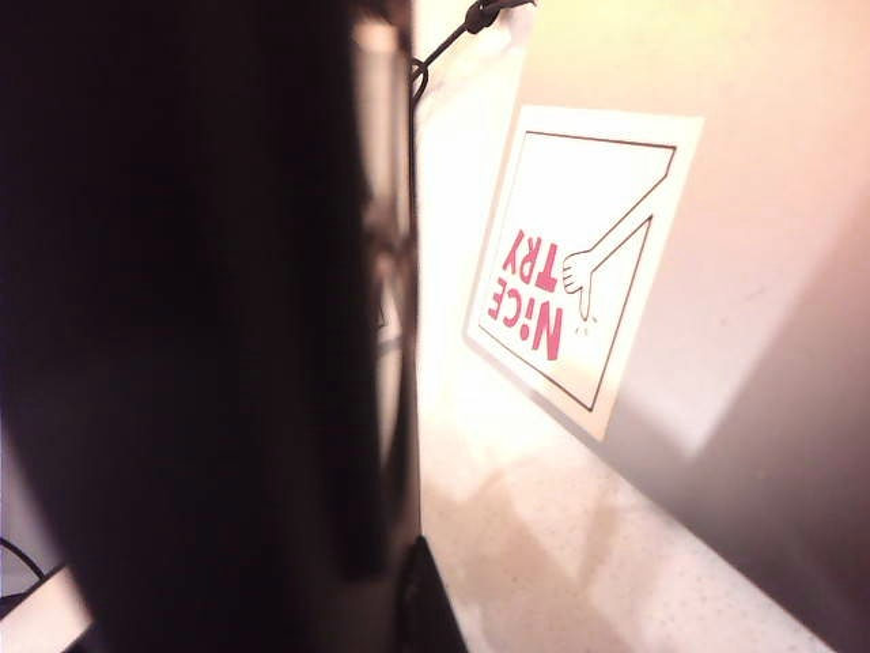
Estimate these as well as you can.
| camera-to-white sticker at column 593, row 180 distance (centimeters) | 18.9 |
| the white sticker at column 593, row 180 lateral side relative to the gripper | right |
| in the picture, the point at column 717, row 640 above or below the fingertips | below |
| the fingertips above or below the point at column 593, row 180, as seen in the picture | below |
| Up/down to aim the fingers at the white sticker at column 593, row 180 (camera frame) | up |
